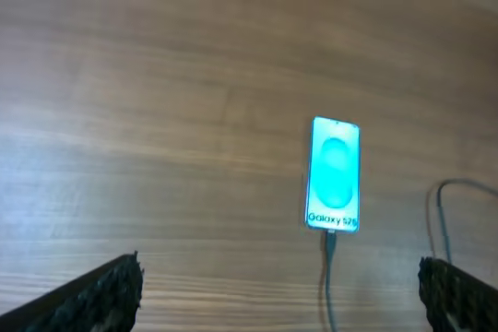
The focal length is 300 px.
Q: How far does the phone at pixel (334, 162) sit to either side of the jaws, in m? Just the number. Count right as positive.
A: 0.062
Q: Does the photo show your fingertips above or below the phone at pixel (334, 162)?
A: below
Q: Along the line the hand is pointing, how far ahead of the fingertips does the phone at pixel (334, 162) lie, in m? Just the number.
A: 0.281
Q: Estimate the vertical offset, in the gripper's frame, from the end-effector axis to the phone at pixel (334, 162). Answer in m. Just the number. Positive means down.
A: 0.094
